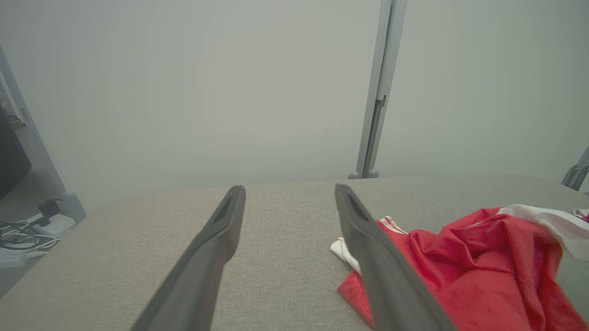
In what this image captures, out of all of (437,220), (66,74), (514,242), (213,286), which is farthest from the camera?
(66,74)

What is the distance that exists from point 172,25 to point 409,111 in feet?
2.380

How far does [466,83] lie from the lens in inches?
27.95

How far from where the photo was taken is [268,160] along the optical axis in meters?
0.749

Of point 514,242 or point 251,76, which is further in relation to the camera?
point 251,76

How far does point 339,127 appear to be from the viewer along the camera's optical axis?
73.0 centimetres

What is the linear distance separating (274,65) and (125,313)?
1.995 ft

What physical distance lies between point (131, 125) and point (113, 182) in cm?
21.4

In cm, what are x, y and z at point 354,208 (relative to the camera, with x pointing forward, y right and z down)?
(9.0, 2.4, 1.3)

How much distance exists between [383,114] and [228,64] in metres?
0.495

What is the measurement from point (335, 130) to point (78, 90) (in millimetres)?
727

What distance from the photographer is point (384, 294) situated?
0.198 ft

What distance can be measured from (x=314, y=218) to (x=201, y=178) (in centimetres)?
50.8

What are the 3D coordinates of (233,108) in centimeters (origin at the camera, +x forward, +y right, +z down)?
(65.6, -17.5, -19.9)

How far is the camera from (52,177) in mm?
668

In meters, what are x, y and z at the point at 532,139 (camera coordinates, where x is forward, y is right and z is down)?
(0.834, 0.927, -0.144)

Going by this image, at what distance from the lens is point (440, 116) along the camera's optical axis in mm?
757

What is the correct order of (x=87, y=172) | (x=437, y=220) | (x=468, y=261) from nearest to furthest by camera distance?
(x=468, y=261) → (x=437, y=220) → (x=87, y=172)

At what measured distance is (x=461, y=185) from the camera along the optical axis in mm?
483

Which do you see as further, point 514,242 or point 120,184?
point 120,184

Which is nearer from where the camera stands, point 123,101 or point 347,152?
point 123,101

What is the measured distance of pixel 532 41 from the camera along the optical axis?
0.663m

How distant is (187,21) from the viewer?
54.0 cm
